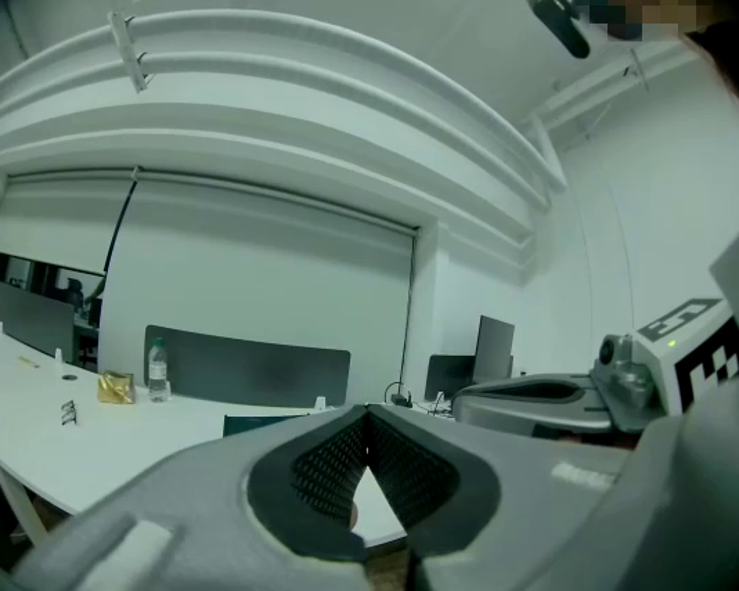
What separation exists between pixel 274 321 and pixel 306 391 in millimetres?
417

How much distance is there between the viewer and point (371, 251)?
1.26 m

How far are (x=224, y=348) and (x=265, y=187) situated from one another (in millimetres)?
878

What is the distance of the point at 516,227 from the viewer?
59.88 inches

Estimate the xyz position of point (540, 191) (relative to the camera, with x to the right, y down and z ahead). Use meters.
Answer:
(1.340, -0.833, 1.282)

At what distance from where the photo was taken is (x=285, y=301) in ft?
3.42

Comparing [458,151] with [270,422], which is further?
[458,151]

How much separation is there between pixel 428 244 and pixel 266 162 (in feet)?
3.33

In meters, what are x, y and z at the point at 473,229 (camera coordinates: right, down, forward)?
(0.765, -0.494, 1.409)

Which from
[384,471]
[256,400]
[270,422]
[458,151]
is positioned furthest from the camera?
[458,151]

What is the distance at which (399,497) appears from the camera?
6.7 cm

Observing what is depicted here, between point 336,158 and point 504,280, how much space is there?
4.855 feet

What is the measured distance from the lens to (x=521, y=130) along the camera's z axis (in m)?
1.42

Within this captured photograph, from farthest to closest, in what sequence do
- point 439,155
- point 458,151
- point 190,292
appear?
point 439,155
point 458,151
point 190,292

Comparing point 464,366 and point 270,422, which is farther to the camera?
point 464,366

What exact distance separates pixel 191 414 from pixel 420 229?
1.52m

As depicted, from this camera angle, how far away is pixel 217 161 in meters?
0.83

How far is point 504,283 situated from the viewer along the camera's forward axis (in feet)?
4.91

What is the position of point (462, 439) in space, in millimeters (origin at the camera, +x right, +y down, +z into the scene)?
(34, 52, 63)

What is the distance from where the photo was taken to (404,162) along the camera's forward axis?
1095 mm

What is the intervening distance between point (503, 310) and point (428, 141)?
132.2 cm

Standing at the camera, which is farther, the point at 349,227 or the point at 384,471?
the point at 349,227

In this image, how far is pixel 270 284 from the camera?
3.358 feet
